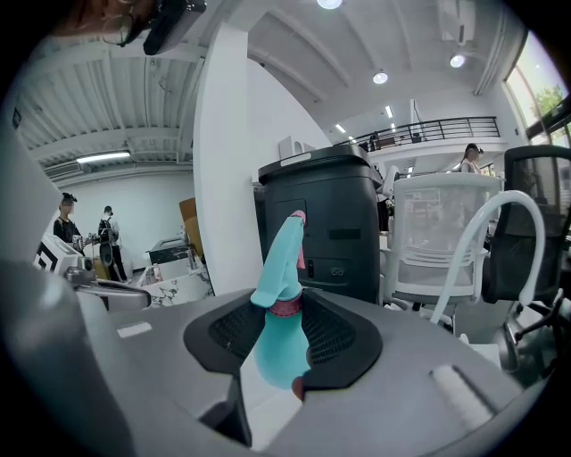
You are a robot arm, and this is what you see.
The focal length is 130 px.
[request] how much deeper in the frame is the surface at (321, 254) than the spray bottle at (278, 335)
a: 0.442 meters
b: 0.184 meters
c: 0.286 meters
[reply] a
[request] If I'm looking through this camera, how far away is the surface at (283, 265)?
a: 0.357 meters
b: 0.088 meters
c: 0.177 meters
d: 0.716 meters
[reply] b
[request] What is the depth value of the surface at (309, 109)?
a: 6.904 meters
b: 10.074 meters
c: 3.243 meters
d: 4.732 meters
[reply] d
[request] Does the camera see the surface at (191, 131) at a greater distance than the surface at (378, 232)?
a: No
b: Yes
[reply] b
[request] Need depth of the surface at (293, 200) from the camera.
a: 0.575 meters
b: 0.954 meters
[reply] a
